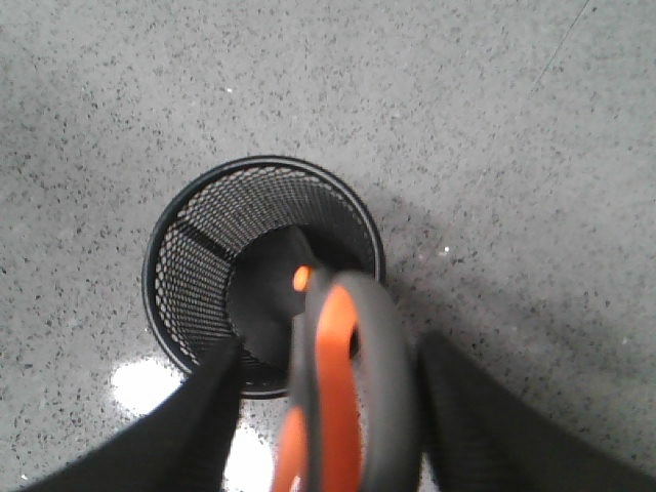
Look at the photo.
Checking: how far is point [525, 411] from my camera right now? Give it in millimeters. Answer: 82
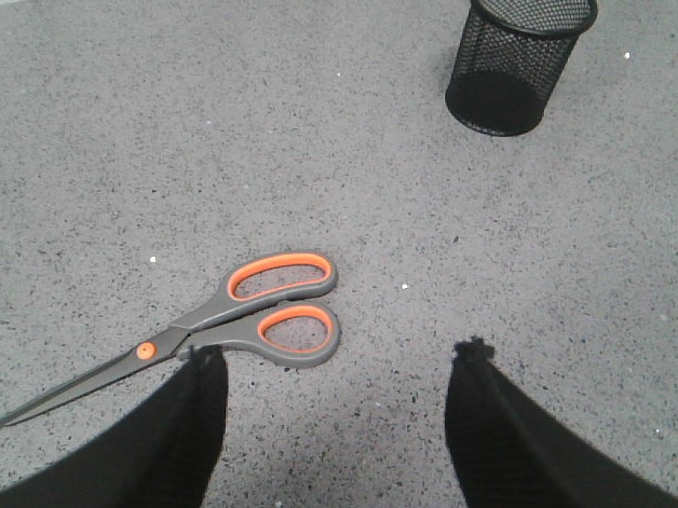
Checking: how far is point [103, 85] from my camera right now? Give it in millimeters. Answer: 434
